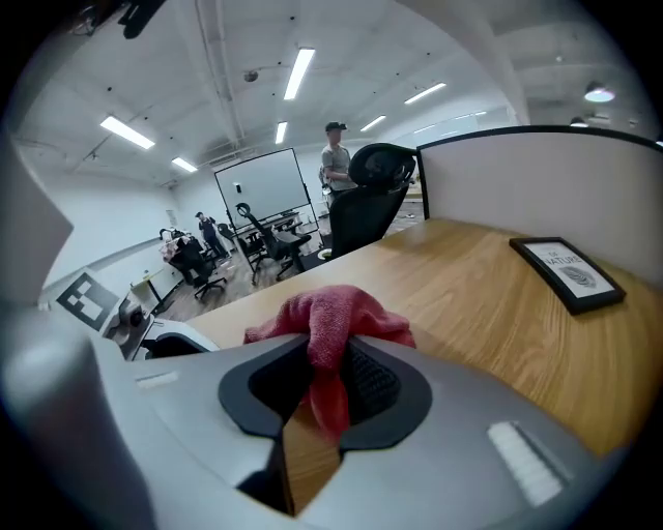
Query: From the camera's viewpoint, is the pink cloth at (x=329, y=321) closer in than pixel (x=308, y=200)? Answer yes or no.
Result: Yes.
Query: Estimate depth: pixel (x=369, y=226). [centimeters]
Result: Roughly 72.8 cm.
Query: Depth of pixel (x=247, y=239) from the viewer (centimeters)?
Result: It's 277.7 cm away.
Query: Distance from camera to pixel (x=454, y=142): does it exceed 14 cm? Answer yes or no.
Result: Yes.
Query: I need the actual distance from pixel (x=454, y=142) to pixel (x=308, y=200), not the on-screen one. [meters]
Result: Somewhere around 2.265 m.
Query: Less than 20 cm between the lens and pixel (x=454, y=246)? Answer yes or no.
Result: No.
